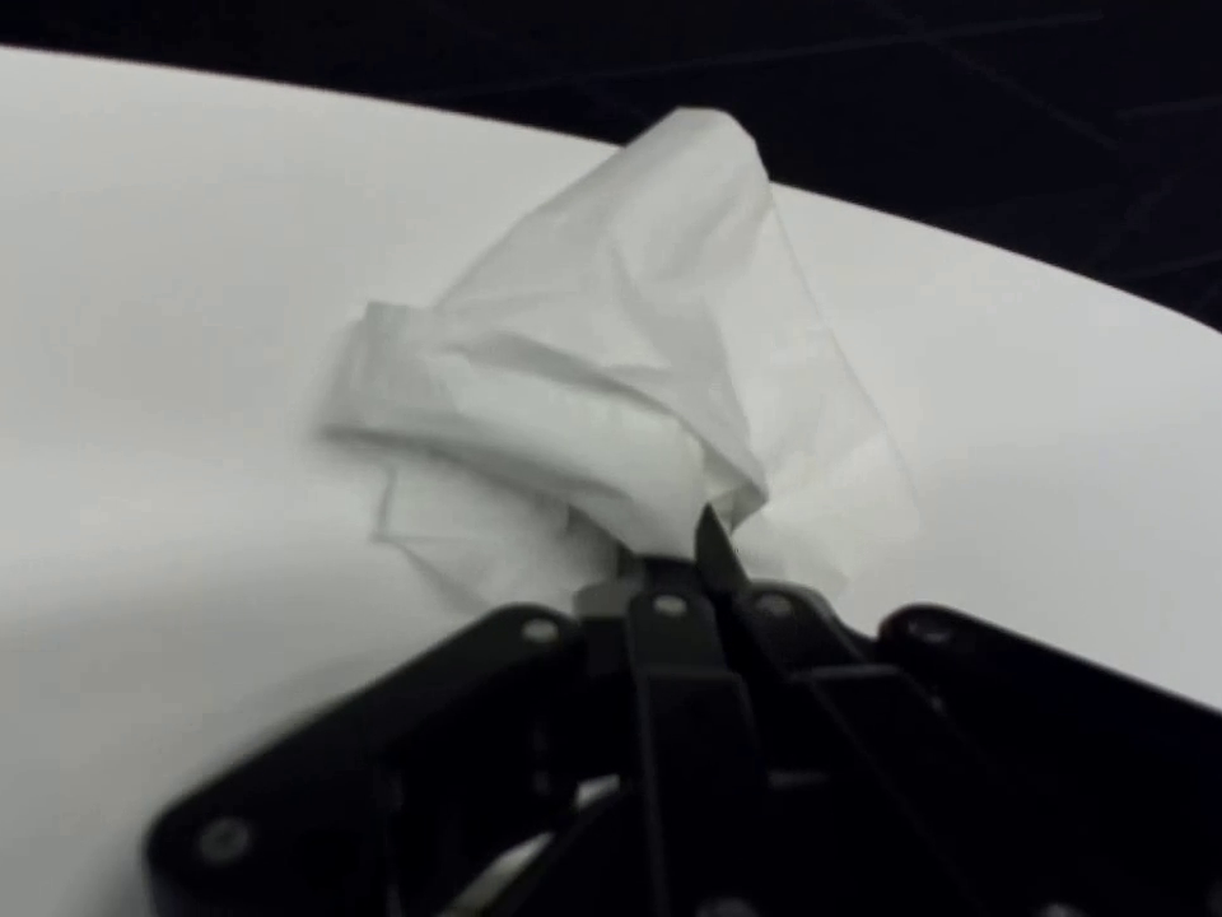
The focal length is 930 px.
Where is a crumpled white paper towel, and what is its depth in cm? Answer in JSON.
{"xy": [589, 344], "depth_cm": 15.8}
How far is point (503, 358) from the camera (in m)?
0.159
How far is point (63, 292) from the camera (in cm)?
15.0
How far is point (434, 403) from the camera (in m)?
0.159
